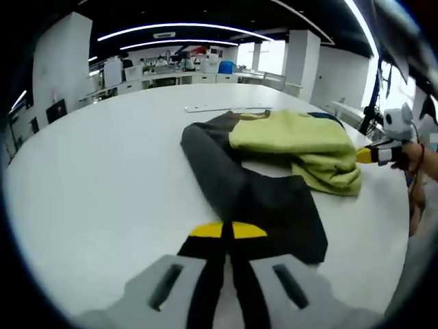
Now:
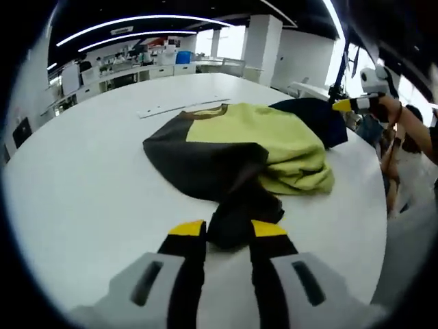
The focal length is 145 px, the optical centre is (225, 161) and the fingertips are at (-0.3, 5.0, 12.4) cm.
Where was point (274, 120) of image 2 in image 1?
[314, 126]
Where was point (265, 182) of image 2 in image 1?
[302, 174]
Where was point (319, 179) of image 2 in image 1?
[352, 178]
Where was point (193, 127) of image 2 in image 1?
[238, 125]
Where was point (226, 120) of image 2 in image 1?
[269, 122]
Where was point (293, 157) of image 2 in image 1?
[328, 152]
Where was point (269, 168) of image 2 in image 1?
[305, 161]
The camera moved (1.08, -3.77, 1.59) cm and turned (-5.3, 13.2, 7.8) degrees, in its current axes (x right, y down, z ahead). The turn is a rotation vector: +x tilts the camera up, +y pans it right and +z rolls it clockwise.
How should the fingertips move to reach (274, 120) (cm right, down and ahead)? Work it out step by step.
Match in image 1: (314, 126)
Lens distortion: too large to triangulate
Estimated depth ≈ 25.0 cm
Right of the camera ≈ 9.2 cm
Down from the camera ≈ -7.5 cm
From the fingertips = (right, down, depth) − fingertips = (9.2, -7.5, 25.0) − (-0.3, 5.0, 12.4) = (9.5, -12.5, 12.6) cm
Would the fingertips close on that exact spot? no
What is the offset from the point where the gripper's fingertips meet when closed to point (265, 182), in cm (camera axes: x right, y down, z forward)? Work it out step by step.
Match in image 1: (302, 174)
Lens distortion: small
Corrected for the turn = (302, 174) rotated by (5.3, -13.2, -7.8) degrees = (263, 153)
Shift in y = 153 − 182 = -29 px
Pixels from centre = 153 − 161 = -8 px
Depth = (focal length × move down − pixels from centre × move ahead) / shift = (145 × (-3.77) − (-8) × 1.59) / (-29) = (-546.65 − (-12.72)) / (-29) = -533.93 / (-29) = 18.4 cm
Right of the camera ≈ 5.3 cm
Down from the camera ≈ 2.8 cm
From the fingertips = (right, down, depth) − fingertips = (5.3, 2.8, 18.4) − (-0.3, 5.0, 12.4) = (5.6, -2.2, 6.0) cm
Would the fingertips close on that exact spot? no
